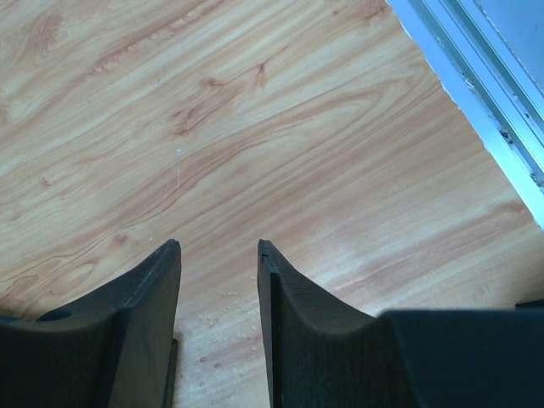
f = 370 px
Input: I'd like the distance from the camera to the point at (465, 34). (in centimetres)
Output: The range from the camera to the point at (465, 34) is 27.6 cm.
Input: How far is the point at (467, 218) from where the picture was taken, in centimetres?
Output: The point at (467, 218) is at a depth of 26.0 cm.
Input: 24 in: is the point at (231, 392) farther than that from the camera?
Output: No.
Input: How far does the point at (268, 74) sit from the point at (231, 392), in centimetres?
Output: Straight-line distance, the point at (231, 392) to the point at (268, 74): 23.6 cm.
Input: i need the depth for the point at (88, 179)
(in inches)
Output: Relative to the camera, the point at (88, 179) sits at a depth of 11.1 in.
